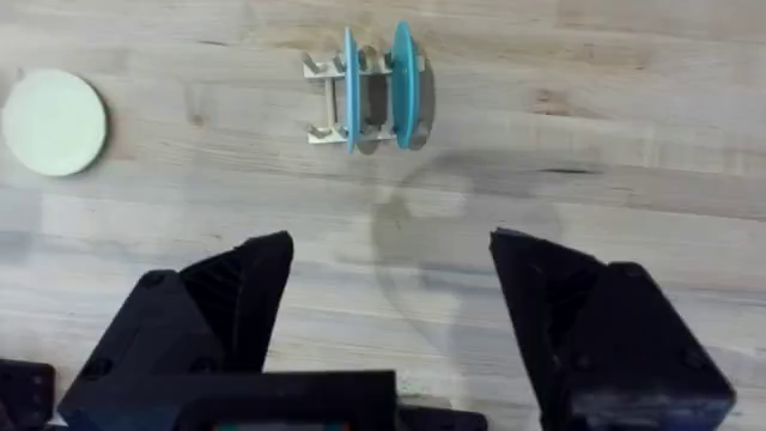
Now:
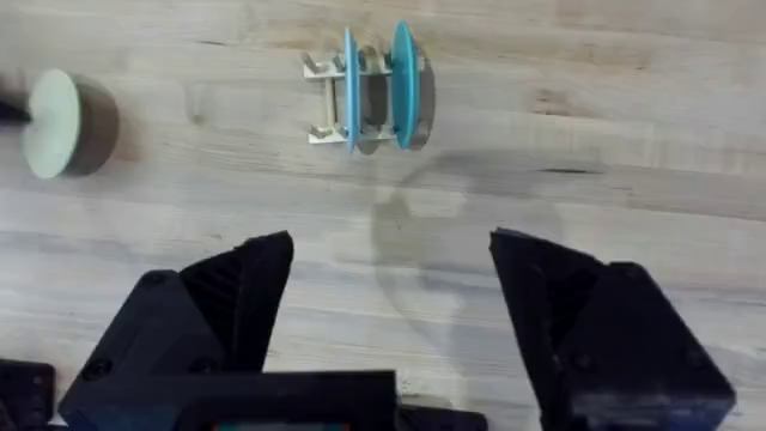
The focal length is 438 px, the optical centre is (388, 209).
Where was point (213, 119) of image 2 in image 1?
[213, 119]
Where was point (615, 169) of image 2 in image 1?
[615, 169]
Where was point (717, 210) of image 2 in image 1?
[717, 210]
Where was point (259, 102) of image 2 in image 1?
[259, 102]
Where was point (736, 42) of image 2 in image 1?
[736, 42]
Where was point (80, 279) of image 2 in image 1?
[80, 279]
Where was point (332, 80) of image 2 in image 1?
[332, 80]
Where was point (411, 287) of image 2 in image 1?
[411, 288]
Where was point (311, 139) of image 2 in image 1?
[311, 139]
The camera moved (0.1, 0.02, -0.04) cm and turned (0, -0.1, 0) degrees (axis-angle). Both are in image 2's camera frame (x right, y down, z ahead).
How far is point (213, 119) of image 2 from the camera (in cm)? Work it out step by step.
In image 1: (213, 119)
Lens distortion: small
Without the rotation = (213, 119) rotated by (0, 0.1, 0) degrees = (214, 119)
Parallax in x = 214 - 213 = 1 px, too small to triangulate
Depth by eye ≈ 48.1 cm
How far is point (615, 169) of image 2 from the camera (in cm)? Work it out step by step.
In image 1: (615, 169)
Lens distortion: small
Without the rotation = (615, 169) rotated by (0, 0.1, 0) degrees = (616, 169)
Parallax in x = 616 - 615 = 1 px, too small to triangulate
Depth by eye ≈ 46.9 cm
